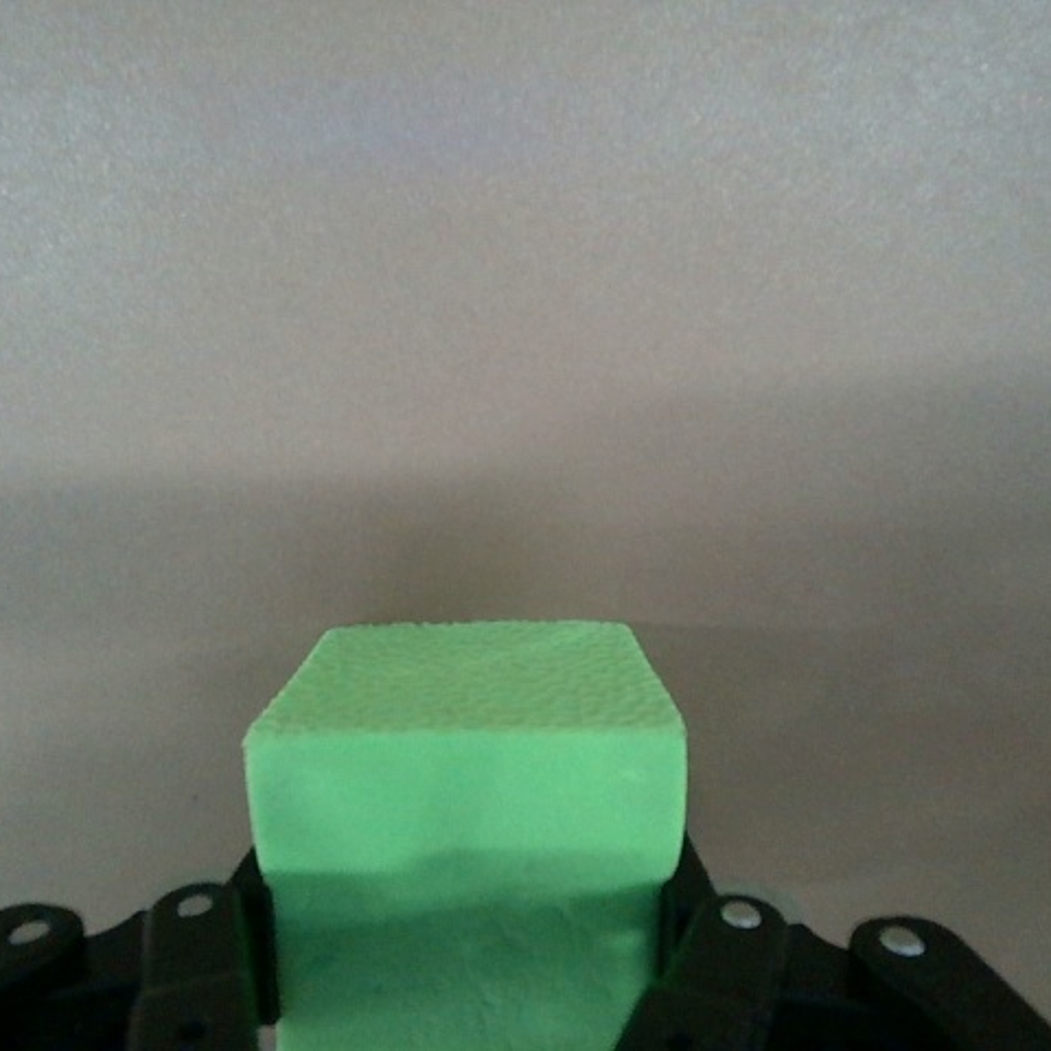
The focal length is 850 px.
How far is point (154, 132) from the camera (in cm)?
14.3
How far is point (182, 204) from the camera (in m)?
0.146
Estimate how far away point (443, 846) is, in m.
0.119
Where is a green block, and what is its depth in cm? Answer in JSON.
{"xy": [469, 787], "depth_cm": 11.7}
